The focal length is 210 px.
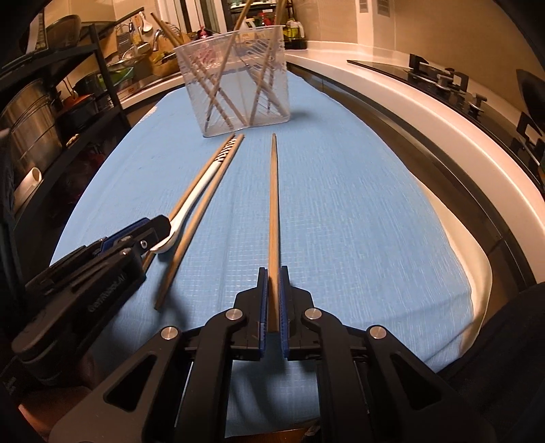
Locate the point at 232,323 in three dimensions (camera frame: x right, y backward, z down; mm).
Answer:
(-15, -73, 38)

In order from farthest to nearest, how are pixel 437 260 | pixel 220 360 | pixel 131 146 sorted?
pixel 131 146, pixel 437 260, pixel 220 360

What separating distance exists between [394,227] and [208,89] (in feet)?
0.957

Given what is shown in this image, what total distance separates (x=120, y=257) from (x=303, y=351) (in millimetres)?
92

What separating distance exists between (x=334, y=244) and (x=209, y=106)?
0.264 m

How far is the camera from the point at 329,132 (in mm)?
262

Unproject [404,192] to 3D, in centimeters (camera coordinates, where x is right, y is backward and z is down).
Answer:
(12.9, -17.3, -3.0)

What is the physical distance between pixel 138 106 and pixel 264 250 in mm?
1046

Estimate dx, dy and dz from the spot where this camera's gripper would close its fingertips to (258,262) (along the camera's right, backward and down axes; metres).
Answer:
(-0.011, -0.019, -0.009)

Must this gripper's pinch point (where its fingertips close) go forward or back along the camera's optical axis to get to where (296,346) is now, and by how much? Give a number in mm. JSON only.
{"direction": "back", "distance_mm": 63}

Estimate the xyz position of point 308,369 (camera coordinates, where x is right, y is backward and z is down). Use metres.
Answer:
(0.021, -0.097, 0.084)

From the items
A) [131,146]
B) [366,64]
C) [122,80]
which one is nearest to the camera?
[131,146]

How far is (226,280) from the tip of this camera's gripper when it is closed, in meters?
0.036

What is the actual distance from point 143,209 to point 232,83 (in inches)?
8.18

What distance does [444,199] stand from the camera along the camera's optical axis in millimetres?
188

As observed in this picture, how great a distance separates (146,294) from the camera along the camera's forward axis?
0.139 metres

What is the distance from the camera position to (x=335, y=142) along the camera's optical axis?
0.796 feet

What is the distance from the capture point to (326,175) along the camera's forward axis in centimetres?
20.2

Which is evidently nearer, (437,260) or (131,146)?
(437,260)

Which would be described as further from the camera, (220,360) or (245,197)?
(245,197)

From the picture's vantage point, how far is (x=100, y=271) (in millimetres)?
70

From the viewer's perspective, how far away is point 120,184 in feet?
0.853

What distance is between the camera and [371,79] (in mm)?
282

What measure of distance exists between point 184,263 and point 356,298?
0.426ft

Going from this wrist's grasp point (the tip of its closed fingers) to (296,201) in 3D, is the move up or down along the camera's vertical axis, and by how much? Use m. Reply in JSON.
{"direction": "up", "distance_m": 0.055}

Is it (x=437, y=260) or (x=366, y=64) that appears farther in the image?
(x=366, y=64)

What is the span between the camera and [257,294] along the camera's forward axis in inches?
3.72
